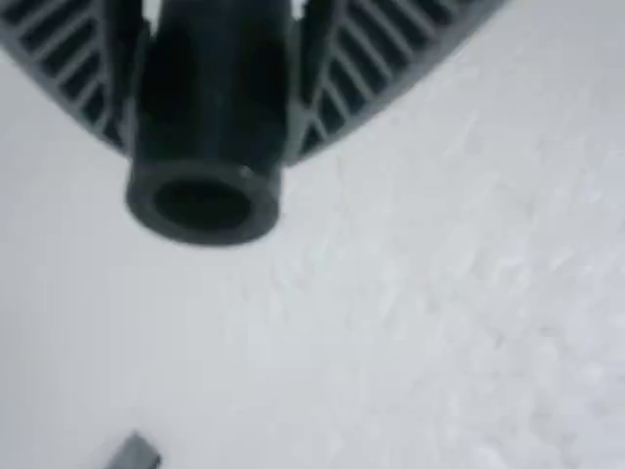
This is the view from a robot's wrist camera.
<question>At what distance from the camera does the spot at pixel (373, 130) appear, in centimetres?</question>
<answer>18.8</answer>
